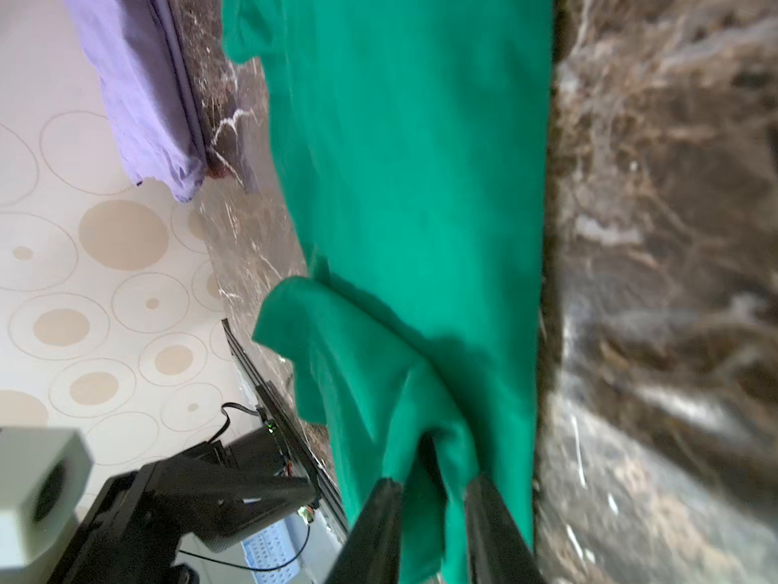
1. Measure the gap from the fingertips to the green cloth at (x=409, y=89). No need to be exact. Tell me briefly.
The green cloth sits 11 cm from the gripper's fingertips.
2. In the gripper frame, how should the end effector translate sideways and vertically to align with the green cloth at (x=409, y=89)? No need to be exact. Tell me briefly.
It's 1 cm to the left and 9 cm up.
